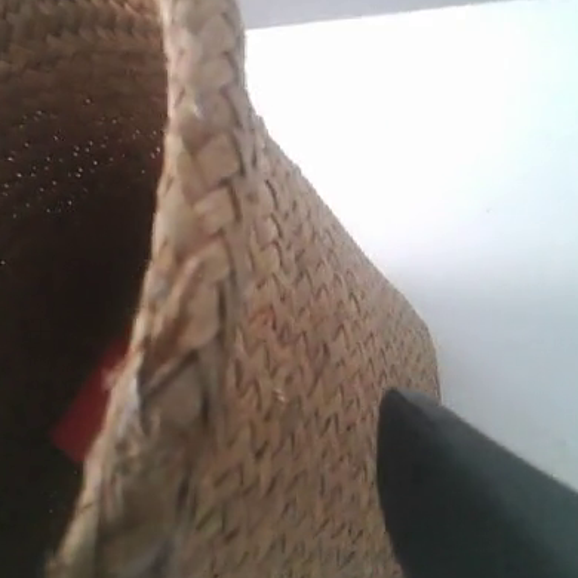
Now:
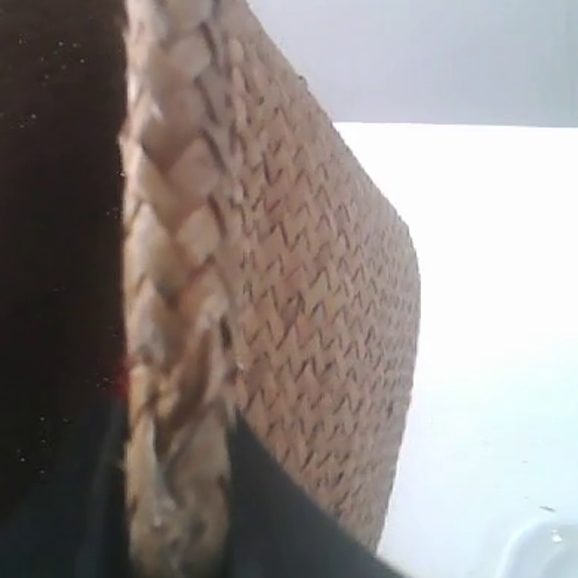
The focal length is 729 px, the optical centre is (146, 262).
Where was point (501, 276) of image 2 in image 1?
[502, 199]
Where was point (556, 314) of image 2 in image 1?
out of view
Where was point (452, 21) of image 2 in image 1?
out of view
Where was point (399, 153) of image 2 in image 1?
[360, 50]
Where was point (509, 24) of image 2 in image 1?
out of view
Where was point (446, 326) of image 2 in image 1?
[433, 276]
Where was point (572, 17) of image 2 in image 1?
out of view
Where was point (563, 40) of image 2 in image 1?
out of view
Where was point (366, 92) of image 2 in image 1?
out of view
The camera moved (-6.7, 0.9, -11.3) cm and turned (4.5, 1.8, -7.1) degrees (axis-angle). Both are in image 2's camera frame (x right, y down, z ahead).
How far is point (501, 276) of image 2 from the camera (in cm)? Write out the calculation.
Same point in image 1: (502, 199)
Lens distortion: small
Without the rotation = (502, 199) rotated by (-4.5, -1.8, 7.1) degrees = (475, 299)
Parallax in x = 475 − 501 = -26 px
Pixels from centre = 475 − 146 = 329 px
Depth = (focal length × move right − pixels from centre × move ahead) / parallax = (729 × (-6.7) − 329 × (-11.3)) / (-26) = (-4884.3 − (-3717.7)) / (-26) = -1166.6 / (-26) = 44.9 cm
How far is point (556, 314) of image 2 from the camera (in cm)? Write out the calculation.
Same point in image 1: out of view, so can't triangulate
Depth by eye ≈ 42.2 cm
